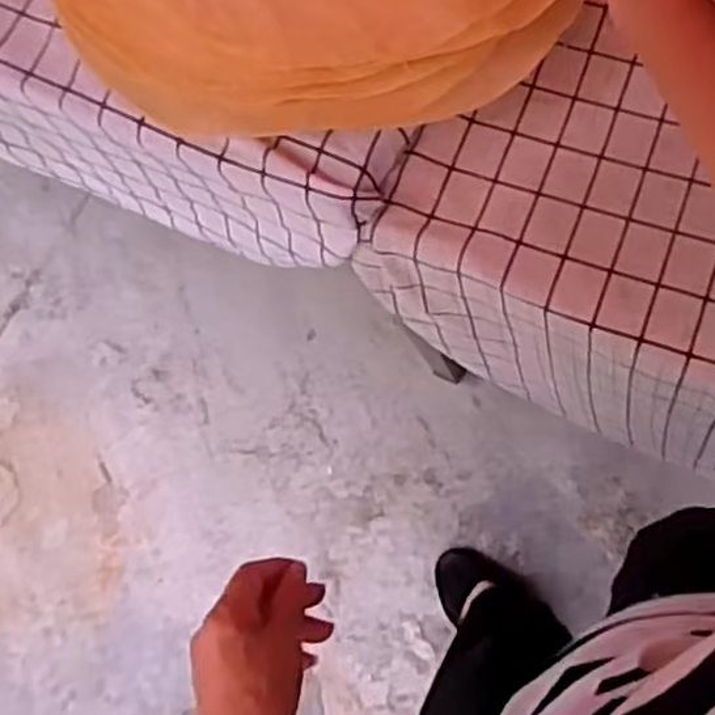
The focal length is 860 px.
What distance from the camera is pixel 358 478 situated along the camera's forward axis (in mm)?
1346

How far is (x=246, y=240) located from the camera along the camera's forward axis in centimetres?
75.0

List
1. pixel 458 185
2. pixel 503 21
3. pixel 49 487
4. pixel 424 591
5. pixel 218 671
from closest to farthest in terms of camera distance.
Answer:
pixel 218 671
pixel 503 21
pixel 458 185
pixel 424 591
pixel 49 487

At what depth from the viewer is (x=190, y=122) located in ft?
2.02

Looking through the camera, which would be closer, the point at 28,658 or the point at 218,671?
the point at 218,671

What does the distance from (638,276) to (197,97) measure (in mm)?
336

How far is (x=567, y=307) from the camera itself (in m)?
0.58

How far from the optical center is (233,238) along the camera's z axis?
0.76m

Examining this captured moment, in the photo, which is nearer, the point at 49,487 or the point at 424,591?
the point at 424,591

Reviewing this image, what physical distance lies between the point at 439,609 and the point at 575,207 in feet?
2.67

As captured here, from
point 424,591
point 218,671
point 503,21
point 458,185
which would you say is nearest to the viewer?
point 218,671

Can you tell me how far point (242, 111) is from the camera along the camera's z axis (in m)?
0.60

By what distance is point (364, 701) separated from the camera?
50.22 inches

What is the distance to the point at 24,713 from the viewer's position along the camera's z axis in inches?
54.11

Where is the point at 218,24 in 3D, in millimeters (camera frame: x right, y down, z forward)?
(-98, -237, 602)

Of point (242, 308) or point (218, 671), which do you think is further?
point (242, 308)

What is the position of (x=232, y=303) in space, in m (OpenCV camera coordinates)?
(-0.191, -0.094, 1.419)

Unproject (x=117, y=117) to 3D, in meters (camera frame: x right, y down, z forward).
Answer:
(-0.171, -0.177, 0.640)

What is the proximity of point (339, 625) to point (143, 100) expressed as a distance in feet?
2.91

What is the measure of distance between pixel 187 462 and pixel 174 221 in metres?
0.67

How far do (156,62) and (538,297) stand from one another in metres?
0.32

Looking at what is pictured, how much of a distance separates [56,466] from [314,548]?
1.387 feet

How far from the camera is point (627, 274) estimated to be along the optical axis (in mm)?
577
